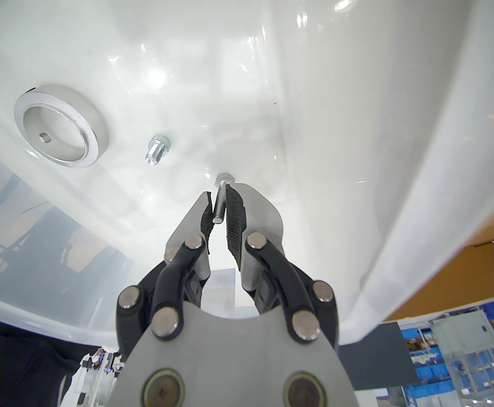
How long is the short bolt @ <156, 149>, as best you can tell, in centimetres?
2.1 centimetres

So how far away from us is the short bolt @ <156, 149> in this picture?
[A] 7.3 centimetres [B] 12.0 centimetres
[B] 12.0 centimetres

